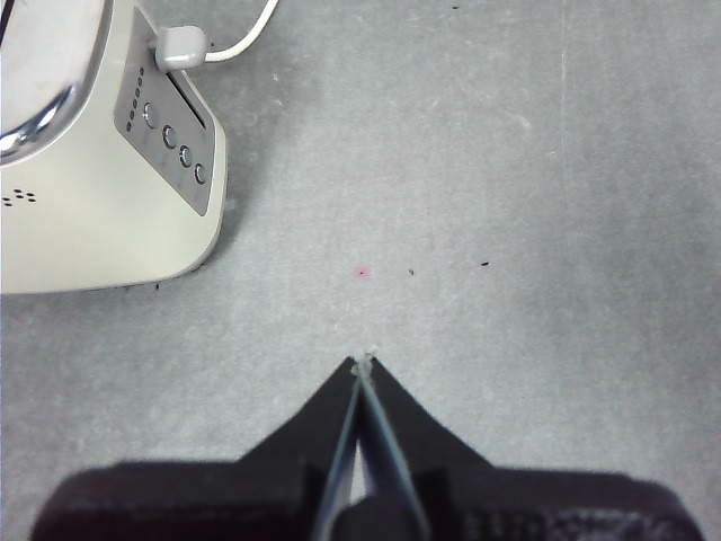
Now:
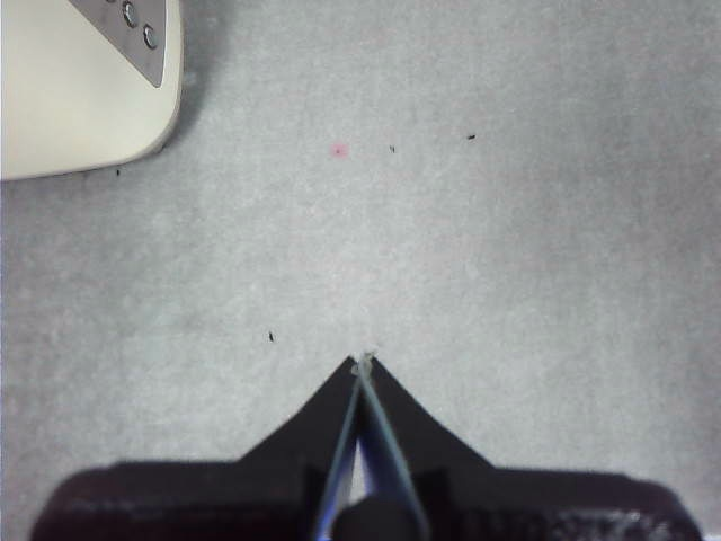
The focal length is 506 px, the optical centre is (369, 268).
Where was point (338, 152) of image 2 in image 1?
[361, 274]
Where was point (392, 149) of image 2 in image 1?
[411, 272]
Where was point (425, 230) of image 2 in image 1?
[442, 350]
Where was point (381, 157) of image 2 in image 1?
[401, 279]
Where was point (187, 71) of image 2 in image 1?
[228, 198]
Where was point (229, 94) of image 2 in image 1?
[264, 218]
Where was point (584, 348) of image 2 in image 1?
hidden
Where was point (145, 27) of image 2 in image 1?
[197, 166]
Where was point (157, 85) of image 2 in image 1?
[202, 213]
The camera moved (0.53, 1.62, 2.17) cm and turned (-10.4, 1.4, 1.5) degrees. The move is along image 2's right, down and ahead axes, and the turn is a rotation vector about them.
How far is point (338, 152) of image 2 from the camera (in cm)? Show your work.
Same point in image 1: (361, 274)
Lens distortion: small
With the camera's turn undone = (361, 274) rotated by (10.4, -1.4, -1.5) degrees = (347, 182)
Parallax in y = 182 − 152 = 30 px
Pixels from centre = 182 − 268 = -86 px
Depth = (focal length × move down − pixels from centre × move ahead) ÷ parallax = (506 × 1.62 − (-86) × 2.17) ÷ 30 = (819.72 − (-186.62)) ÷ 30 = 1006.34 ÷ 30 = 33.5 cm
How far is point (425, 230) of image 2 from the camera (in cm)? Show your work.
Same point in image 1: (442, 350)
Lens distortion: small
With the camera's turn undone = (442, 350) rotated by (10.4, -1.4, -1.5) degrees = (429, 256)
Parallax in y = 256 − 230 = 26 px
Pixels from centre = 256 − 268 = -12 px
Depth = (focal length × move down − pixels from centre × move ahead) ÷ parallax = (506 × 1.62 − (-12) × 2.17) ÷ 26 = (819.72 − (-26.04)) ÷ 26 = 845.76 ÷ 26 = 32.5 cm
